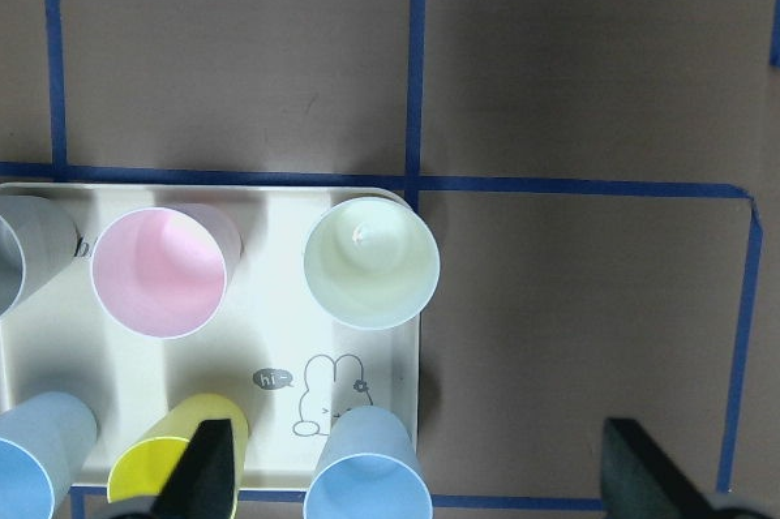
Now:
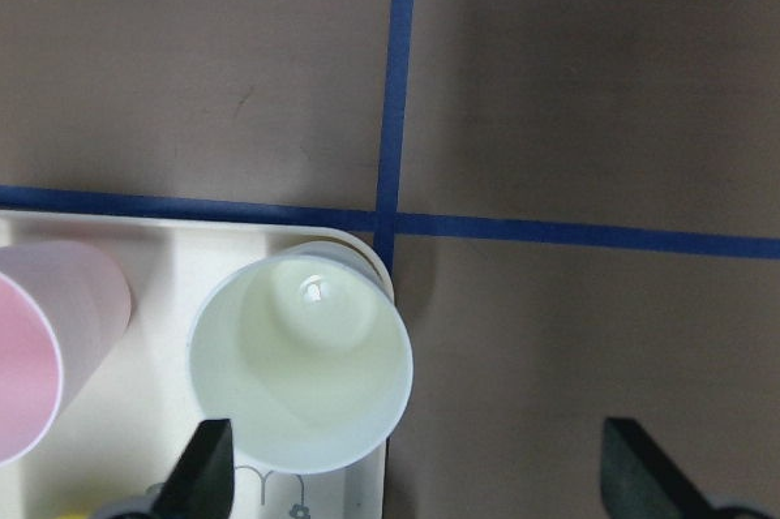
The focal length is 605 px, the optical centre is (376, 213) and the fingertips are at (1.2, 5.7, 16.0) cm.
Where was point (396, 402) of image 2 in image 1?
[428, 290]
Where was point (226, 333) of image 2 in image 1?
[317, 255]
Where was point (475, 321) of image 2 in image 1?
[477, 248]
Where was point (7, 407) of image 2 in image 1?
[174, 310]
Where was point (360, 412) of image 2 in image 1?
[404, 301]
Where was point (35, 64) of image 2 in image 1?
[166, 85]
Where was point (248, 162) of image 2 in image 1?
[316, 145]
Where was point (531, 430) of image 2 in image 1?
[519, 322]
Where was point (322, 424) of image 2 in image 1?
[380, 310]
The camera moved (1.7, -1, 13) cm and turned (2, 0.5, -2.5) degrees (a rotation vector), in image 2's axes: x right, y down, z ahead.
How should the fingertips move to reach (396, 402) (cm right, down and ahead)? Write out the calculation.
Match in image 1: (428, 290)
Lens distortion: small
With the camera's turn undone = (428, 290) rotated by (-2, -0.5, 2.5) degrees = (419, 314)
Disparity in y = 314 - 402 = -88 px
Pixels from centre = 314 - 213 = 101 px
Depth = (focal length · move down - pixels from centre · move ahead) / disparity = (605 · (-1) - 101 · 13) / (-88) = (-605 - 1313) / (-88) = -1918 / (-88) = 21.8 cm
Right of the camera = (x - centre x) · depth / focal length = (396 - 376) · 21.8 / 605 = 0.7 cm
Down from the camera = (y - centre y) · depth / focal length = (402 - 213) · 21.8 / 605 = 6.8 cm
Offset = (right, down, depth) - fingertips = (0.7, 6.8, 21.8) - (1.2, 5.7, 16.0) = (-0.5, 1.1, 5.8) cm
Between the fingers? no
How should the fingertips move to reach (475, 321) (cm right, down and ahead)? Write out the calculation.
Match in image 1: (477, 248)
Lens distortion: small
With the camera's turn undone = (477, 248) rotated by (-2, -0.5, 2.5) degrees = (470, 273)
Disparity in y = 273 - 321 = -48 px
Pixels from centre = 273 - 213 = 60 px
Depth = (focal length · move down - pixels from centre · move ahead) / disparity = (605 · (-1) - 60 · 13) / (-48) = (-605 - 780) / (-48) = -1385 / (-48) = 28.9 cm
Right of the camera = (x - centre x) · depth / focal length = (475 - 376) · 28.9 / 605 = 4.7 cm
Down from the camera = (y - centre y) · depth / focal length = (321 - 213) · 28.9 / 605 = 5.2 cm
Offset = (right, down, depth) - fingertips = (4.7, 5.2, 28.9) - (1.2, 5.7, 16.0) = (3.5, -0.5, 12.9) cm
Between the fingers? no
